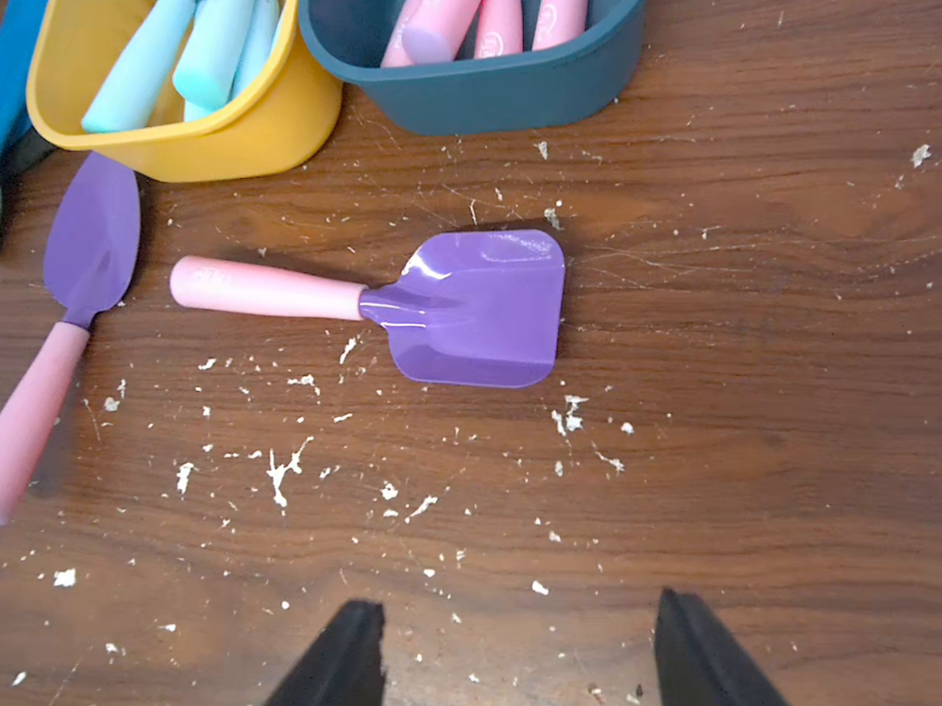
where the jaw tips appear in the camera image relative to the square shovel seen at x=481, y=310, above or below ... below
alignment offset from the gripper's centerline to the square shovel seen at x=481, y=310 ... 11 millimetres to the left; 28 millimetres down
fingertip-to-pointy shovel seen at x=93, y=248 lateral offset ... 260 millimetres to the left
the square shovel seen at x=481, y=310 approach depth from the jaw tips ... 174 millimetres
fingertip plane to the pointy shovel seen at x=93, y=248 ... 266 millimetres
